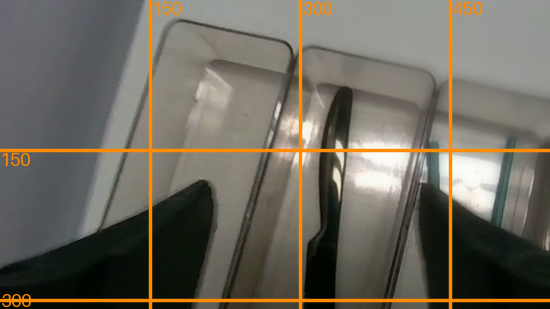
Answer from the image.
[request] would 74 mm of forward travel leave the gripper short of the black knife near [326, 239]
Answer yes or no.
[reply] no
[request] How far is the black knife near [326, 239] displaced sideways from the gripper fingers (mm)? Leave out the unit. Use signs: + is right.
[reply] 4
